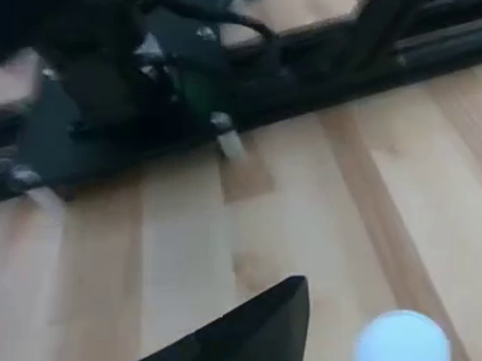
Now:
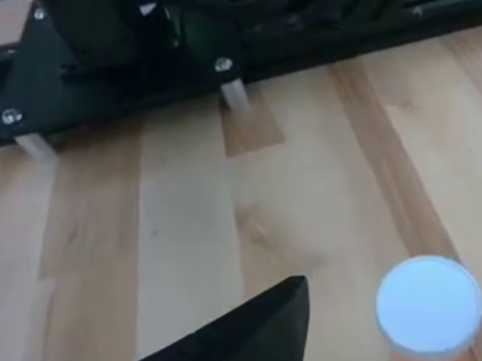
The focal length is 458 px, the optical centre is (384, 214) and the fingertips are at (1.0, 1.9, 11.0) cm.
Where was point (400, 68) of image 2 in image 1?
[385, 113]
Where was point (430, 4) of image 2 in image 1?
[413, 53]
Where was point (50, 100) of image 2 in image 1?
[59, 156]
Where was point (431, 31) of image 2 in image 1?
[414, 77]
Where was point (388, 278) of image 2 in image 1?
[372, 325]
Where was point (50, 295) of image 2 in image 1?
[58, 341]
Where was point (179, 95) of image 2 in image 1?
[178, 146]
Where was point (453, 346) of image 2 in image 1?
out of view
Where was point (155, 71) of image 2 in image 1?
[156, 125]
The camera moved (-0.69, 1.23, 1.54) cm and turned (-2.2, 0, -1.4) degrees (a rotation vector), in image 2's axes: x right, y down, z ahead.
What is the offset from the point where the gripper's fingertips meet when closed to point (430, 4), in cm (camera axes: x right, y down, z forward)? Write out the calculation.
Match in image 1: (413, 53)
Lens distortion: small
With the camera's turn undone = (413, 53) rotated by (2.2, 0, 1.4) degrees = (418, 34)
Disparity in y = 34 - 4 = 30 px
Pixels from centre = 34 - 214 = -180 px
Depth = (focal length · move down - pixels from centre · move ahead) / disparity = (458 · 1.23 - (-180) · 1.54) / 30 = (563.34 - (-277.2)) / 30 = 840.54 / 30 = 28.0 cm
Right of the camera = (x - centre x) · depth / focal length = (430 - 384) · 28.0 / 458 = 2.8 cm
Down from the camera = (y - centre y) · depth / focal length = (4 - 214) · 28.0 / 458 = -12.8 cm
From the fingertips = (right, down, depth) - fingertips = (2.8, -12.8, 28.0) - (1.0, 1.9, 11.0) = (1.8, -14.7, 17.0) cm
Between the fingers? no
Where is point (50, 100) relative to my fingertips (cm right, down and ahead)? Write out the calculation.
Match in image 1: (59, 156)
Lens distortion: small
With the camera's turn undone = (59, 156) rotated by (2.2, 0, 1.4) degrees = (59, 130)
Disparity in y = 130 - 100 = 30 px
Pixels from centre = 130 - 214 = -84 px
Depth = (focal length · move down - pixels from centre · move ahead) / disparity = (458 · 1.23 - (-84) · 1.54) / 30 = (563.34 - (-129.36)) / 30 = 692.7 / 30 = 23.1 cm
Right of the camera ≈ -17.1 cm
Down from the camera ≈ -5.8 cm
From the fingertips = (right, down, depth) - fingertips = (-17.1, -5.8, 23.1) - (1.0, 1.9, 11.0) = (-18.1, -7.7, 12.1) cm
Between the fingers? no
